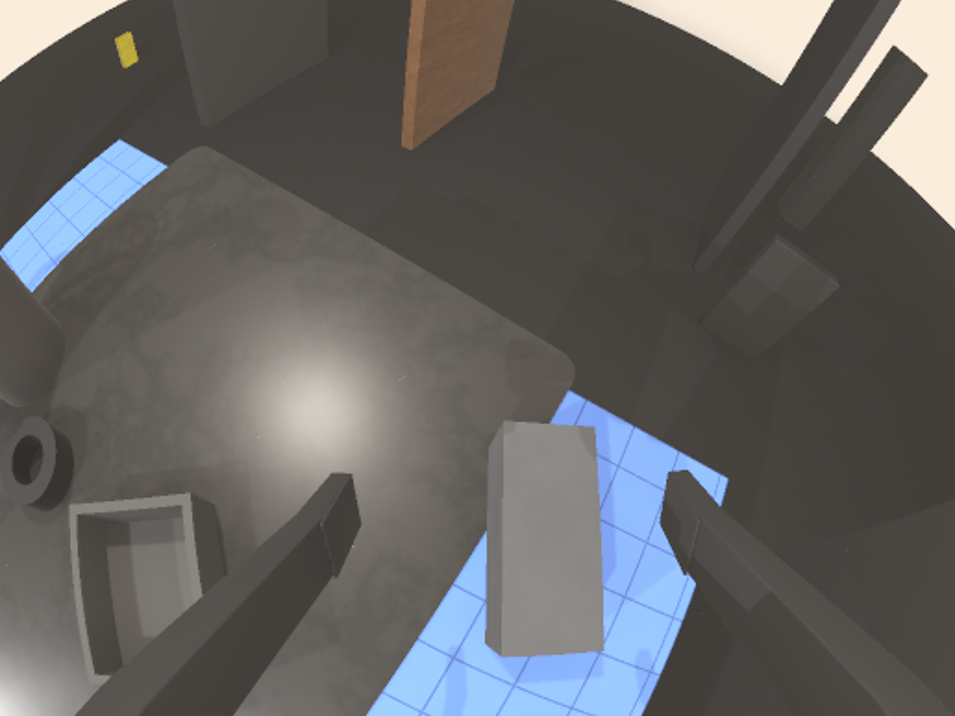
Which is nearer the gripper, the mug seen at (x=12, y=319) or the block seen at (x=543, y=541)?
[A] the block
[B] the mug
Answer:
A
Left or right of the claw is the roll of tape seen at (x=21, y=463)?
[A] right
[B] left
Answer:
B
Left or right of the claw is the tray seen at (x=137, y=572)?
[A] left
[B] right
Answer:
A
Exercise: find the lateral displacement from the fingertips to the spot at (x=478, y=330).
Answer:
left 0.7 inches
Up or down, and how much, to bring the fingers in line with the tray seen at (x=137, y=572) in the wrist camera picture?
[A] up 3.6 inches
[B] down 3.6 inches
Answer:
B
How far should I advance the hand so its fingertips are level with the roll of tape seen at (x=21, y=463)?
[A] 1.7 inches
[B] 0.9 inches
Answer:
A
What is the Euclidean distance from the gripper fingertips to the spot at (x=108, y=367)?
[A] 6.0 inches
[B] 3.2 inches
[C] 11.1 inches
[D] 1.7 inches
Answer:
C
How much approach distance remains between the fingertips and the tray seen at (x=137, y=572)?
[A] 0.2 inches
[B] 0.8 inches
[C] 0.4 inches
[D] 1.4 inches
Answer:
D
